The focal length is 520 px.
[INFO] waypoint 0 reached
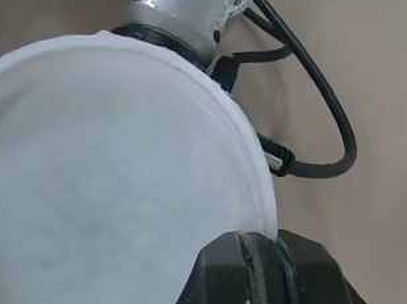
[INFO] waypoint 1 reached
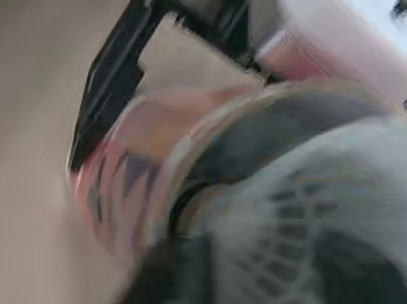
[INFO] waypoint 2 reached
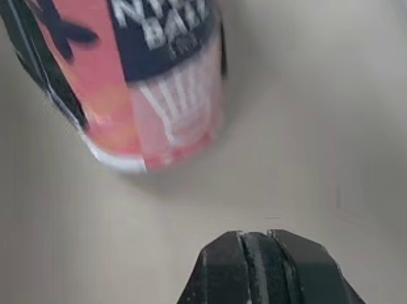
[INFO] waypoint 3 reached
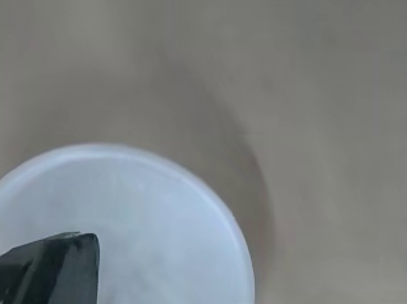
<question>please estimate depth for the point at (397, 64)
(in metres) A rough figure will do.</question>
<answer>0.12 meters.</answer>
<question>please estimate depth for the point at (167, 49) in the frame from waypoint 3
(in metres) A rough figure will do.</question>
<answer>0.13 meters.</answer>
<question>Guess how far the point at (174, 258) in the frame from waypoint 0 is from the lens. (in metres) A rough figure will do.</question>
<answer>0.11 meters.</answer>
